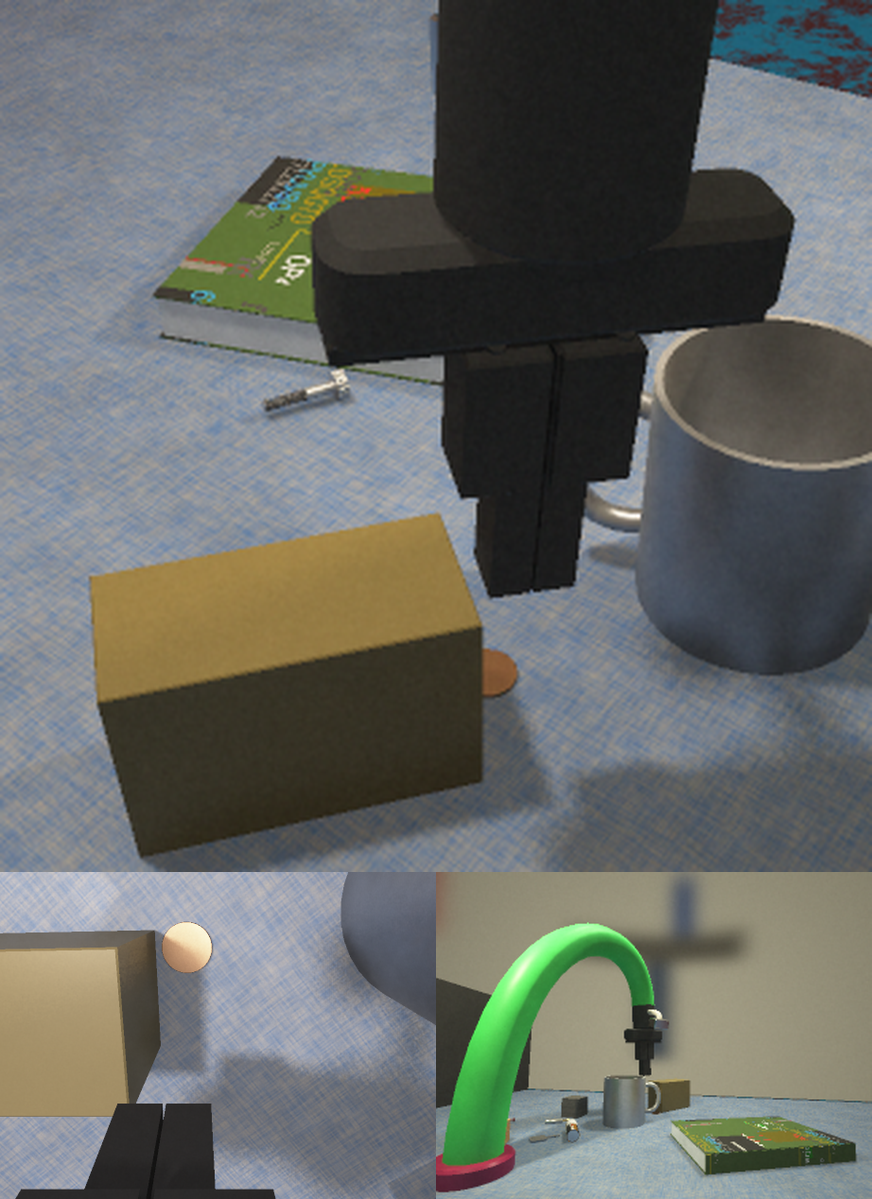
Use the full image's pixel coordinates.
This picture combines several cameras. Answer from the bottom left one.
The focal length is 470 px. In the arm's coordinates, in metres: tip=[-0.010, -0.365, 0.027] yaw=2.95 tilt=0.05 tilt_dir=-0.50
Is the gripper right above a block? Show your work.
Block: pixel (27, 1022)
Going straight down, the gripper lands at: (188, 1039)
Gap right in the picture ≈ -0.045 m
Gap up in the picture ≈ 0.028 m
Picture right, in the arm's axes = (cos(yaw), sin(yaw)) = (cos(2.95), sin(2.95)) = (-0.982, 0.190)
Picture up, in the arm's axes = (-sin(yaw), cos(yaw)) = (-0.190, -0.982)
Move = gap right × picture right + gap up × picture up = -0.045 × (-0.982, 0.190) + 0.028 × (-0.190, -0.982) = (0.039, -0.036) m
Target = tip + move = (-0.010, -0.365) + (0.039, -0.036) = (0.029, -0.401) m
Distance to move = √(0.039² + (-0.036)²) = 0.053 m
Lined up (within 0.02 m)? 0.053 ≥ 0.02, so no
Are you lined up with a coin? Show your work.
Coin: pixel (186, 947)
Going straight down, the gripper lands at: (188, 1039)
Gap right in the picture ≈ -0.001 m
Gap up in the picture ≈ 0.044 m
Picture right, in the arm's axes = (cos(yaw), sin(yaw)) = (cos(2.95), sin(2.95)) = (-0.982, 0.190)
Picture up, in the arm's axes = (-sin(yaw), cos(yaw)) = (-0.190, -0.982)
Move = gap right × picture right + gap up × picture up = -0.001 × (-0.982, 0.190) + 0.044 × (-0.190, -0.982) = (-0.007, -0.043) m
Target = tip + move = (-0.010, -0.365) + (-0.007, -0.043) = (-0.017, -0.408) m
Distance to move = √((-0.007)² + (-0.043)²) = 0.044 m
Lined up (within 0.02 m)? 0.044 ≥ 0.02, so no
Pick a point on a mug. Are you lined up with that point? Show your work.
Mug: pixel (418, 948)
Going straight down, the gripper lands at: (188, 1039)
Gap right in the picture ≈ 0.067 m
Gap up in the picture ≈ 0.053 m
Picture right, in the arm's axes = (cos(yaw), sin(yaw)) = (cos(2.95), sin(2.95)) = (-0.982, 0.190)
Picture up, in the arm's axes = (-sin(yaw), cos(yaw)) = (-0.190, -0.982)
Move = gap right × picture right + gap up × picture up = 0.067 × (-0.982, 0.190) + 0.053 × (-0.190, -0.982) = (-0.076, -0.039) m
Target = tip + move = (-0.010, -0.365) + (-0.076, -0.039) = (-0.086, -0.404) m
Distance to move = √((-0.076)² + (-0.039)²) = 0.085 m
Lined up (within 0.02 m)? 0.085 ≥ 0.02, so no
